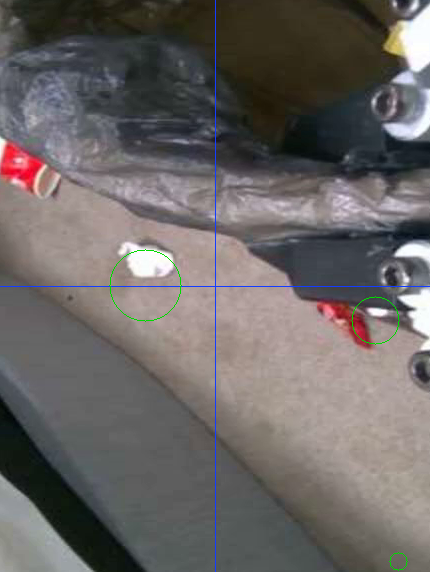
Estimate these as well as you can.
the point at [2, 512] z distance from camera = 20.9 inches.
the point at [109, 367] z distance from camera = 32.8 inches.
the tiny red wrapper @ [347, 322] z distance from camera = 23.1 inches.
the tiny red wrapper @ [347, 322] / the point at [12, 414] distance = 15.0 inches.
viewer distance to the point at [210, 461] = 27.9 inches.
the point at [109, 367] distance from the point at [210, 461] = 8.3 inches.
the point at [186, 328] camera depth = 30.8 inches.
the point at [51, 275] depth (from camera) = 40.5 inches.
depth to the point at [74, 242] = 38.1 inches.
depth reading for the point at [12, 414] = 28.1 inches.
